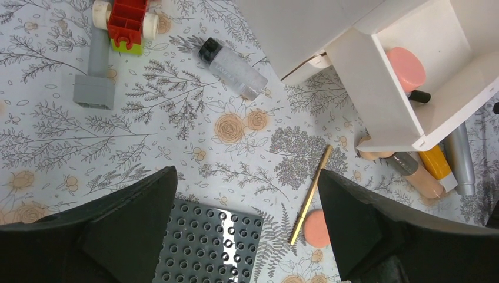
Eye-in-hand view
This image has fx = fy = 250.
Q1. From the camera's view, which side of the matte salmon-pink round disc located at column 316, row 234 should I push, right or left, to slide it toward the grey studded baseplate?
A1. Right.

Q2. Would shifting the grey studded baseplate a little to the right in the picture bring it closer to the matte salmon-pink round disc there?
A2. Yes.

